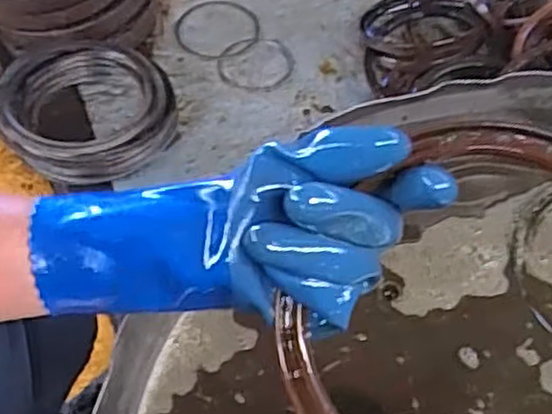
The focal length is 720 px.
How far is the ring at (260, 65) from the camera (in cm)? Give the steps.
Endpoints: (216, 65), (294, 65)
Physical size ≈ 11.2 cm
Size in pixels = 294 - 216 = 78 px
Distance from the camera = focal length · physical size / size in pixels = 720 · 11.2 / 78 = 103.4 cm
